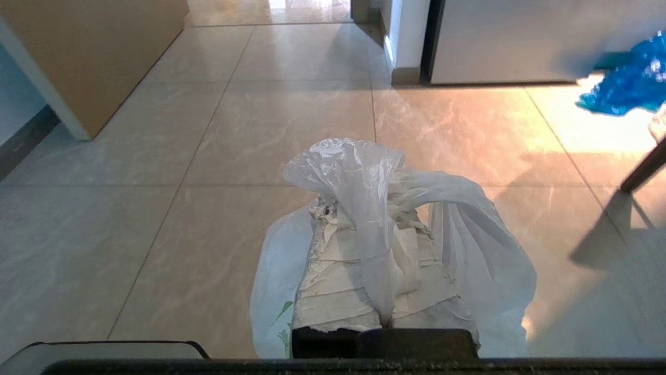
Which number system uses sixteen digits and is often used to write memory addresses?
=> Hexadecimal
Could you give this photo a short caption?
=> White plastic bag above a tiled floor
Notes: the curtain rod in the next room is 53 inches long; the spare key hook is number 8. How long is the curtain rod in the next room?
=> The curtain rod is 53 inches long.
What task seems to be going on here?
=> Carrying or handling a plastic bag
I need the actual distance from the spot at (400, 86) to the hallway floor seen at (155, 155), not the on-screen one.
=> 38.8 inches.
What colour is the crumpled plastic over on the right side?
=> Blue
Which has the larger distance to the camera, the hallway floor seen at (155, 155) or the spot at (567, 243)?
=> The hallway floor seen at (155, 155).
